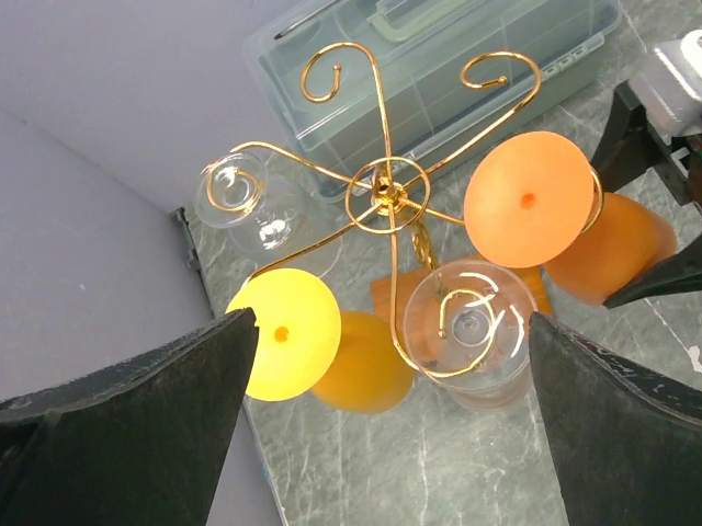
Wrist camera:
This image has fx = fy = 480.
How far ahead of the fingertips is the gold rack at (392, 202), measured along the gripper's pointing direction?
[A] 0.310 m [B] 0.668 m [C] 0.144 m
[C] 0.144 m
